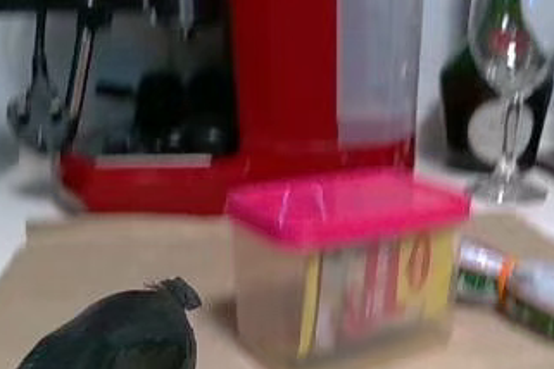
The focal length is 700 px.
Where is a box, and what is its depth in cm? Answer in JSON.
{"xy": [344, 256], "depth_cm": 25.3}
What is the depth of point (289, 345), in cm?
26.6
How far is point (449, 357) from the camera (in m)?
0.285
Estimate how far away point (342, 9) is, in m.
0.450
